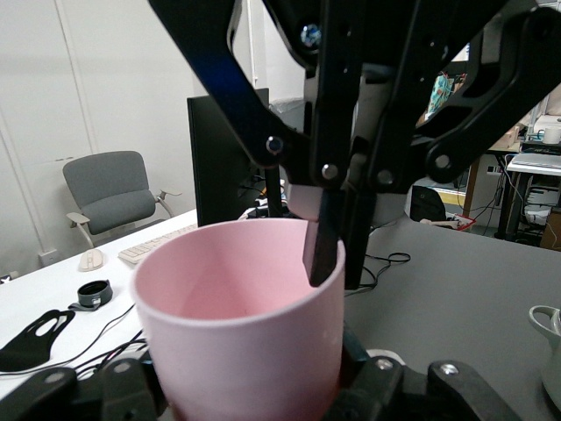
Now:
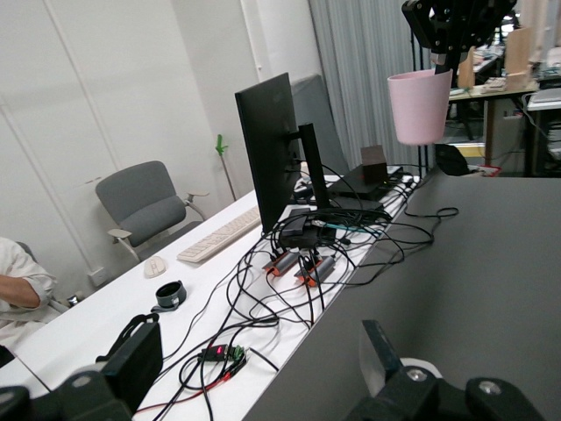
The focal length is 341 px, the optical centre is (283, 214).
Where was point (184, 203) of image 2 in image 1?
[155, 199]
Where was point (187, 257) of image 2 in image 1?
[127, 256]
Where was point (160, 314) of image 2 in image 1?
[77, 312]
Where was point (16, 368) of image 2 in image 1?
out of view
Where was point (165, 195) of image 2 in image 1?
[136, 187]
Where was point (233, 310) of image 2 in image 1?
hidden
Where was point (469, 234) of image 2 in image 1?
[412, 284]
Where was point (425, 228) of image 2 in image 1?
[372, 270]
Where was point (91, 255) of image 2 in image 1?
[46, 235]
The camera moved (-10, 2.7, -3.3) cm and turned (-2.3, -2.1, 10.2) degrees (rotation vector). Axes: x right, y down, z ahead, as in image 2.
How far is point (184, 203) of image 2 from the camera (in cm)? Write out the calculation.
Same point in image 1: (155, 199)
Lens distortion: small
Corrected for the turn = (155, 199) rotated by (2.3, 2.1, -10.2) degrees = (167, 207)
Disparity in x = 167 - 184 = -17 px
Pixels from centre = 167 - 283 = -116 px
Depth = (focal length · move right - pixels from centre · move ahead) / disparity = (341 · (-10) - (-116) · (-3.3)) / (-17) = (-3410 - 382.8) / (-17) = -3792.8 / (-17) = 223.1 cm
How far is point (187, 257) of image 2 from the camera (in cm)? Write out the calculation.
Same point in image 1: (127, 256)
Lens distortion: small
Corrected for the turn = (127, 256) rotated by (2.3, 2.1, -10.2) degrees = (151, 267)
Disparity in x = 151 - 187 = -36 px
Pixels from centre = 151 - 283 = -132 px
Depth = (focal length · move right - pixels from centre · move ahead) / disparity = (341 · (-10) - (-132) · (-3.3)) / (-36) = (-3410 - 435.6) / (-36) = -3845.6 / (-36) = 106.8 cm
